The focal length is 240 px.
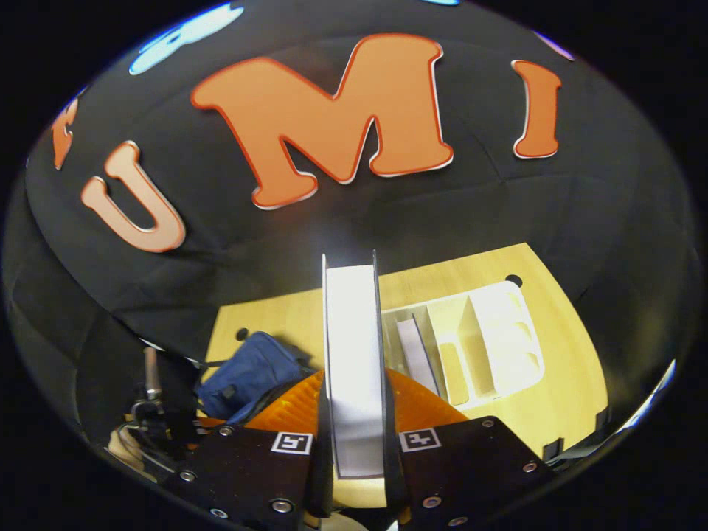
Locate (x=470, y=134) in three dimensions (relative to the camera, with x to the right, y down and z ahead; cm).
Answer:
(20.5, -26.1, 32.0)

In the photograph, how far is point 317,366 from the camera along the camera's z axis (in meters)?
0.55

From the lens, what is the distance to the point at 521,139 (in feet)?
1.05

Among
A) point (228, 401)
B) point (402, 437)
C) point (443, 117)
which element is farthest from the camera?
point (228, 401)

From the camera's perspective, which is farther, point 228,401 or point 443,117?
point 228,401

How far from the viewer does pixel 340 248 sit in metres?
0.55

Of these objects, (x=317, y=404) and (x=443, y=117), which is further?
(x=443, y=117)

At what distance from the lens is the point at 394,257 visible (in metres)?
0.61

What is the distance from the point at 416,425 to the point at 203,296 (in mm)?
747

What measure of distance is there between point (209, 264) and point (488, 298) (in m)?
0.63

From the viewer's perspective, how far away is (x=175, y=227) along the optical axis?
0.39m

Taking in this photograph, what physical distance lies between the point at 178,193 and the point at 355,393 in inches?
17.67

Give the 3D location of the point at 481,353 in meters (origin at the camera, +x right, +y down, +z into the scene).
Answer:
(0.237, 0.181, 0.363)

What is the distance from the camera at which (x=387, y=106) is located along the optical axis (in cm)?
27.2

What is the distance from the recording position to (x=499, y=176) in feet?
1.32

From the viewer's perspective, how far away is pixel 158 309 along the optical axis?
1.980 feet

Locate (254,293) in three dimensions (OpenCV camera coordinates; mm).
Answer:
(-301, 94, 671)

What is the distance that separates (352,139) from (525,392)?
68.0 centimetres

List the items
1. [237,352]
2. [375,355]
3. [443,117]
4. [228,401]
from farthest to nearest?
[237,352], [228,401], [443,117], [375,355]

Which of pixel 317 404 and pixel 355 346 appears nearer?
pixel 317 404

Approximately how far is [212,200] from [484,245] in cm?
69.6

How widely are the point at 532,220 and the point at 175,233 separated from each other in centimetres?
92.4

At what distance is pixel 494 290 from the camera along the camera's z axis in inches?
15.24
